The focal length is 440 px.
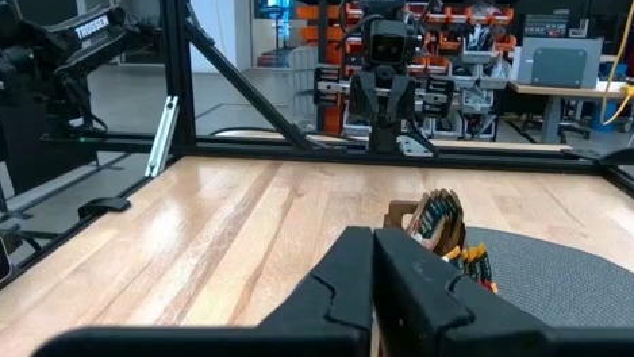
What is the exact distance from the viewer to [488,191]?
2.138 ft

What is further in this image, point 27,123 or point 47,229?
point 27,123

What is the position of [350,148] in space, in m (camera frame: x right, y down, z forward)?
(0.061, -0.055, 0.786)

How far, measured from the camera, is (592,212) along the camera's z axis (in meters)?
0.580

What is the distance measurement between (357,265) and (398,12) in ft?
1.907

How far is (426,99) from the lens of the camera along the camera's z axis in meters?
0.584

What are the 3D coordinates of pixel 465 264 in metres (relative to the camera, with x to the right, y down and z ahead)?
(0.116, 0.067, 0.344)

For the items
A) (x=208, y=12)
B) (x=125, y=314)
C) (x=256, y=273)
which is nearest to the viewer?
(x=125, y=314)

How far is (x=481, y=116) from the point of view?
2183 mm

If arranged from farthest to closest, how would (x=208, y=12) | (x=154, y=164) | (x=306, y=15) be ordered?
1. (x=208, y=12)
2. (x=306, y=15)
3. (x=154, y=164)

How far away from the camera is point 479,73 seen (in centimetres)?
210.3

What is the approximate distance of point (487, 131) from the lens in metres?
2.206

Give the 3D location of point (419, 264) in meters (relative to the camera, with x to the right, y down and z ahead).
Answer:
(0.019, 0.016, 0.081)

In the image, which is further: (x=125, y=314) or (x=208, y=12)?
(x=208, y=12)

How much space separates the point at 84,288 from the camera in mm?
419

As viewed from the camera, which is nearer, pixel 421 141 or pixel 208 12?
pixel 421 141

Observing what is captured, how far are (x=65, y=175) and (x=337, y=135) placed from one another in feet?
8.279

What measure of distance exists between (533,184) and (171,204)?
0.538 m

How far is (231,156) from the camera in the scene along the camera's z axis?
0.793 meters

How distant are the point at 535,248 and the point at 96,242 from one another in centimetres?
49.1

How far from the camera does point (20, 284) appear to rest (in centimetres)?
42.3

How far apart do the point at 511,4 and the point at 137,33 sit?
1.839 meters

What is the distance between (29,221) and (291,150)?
6.706 ft
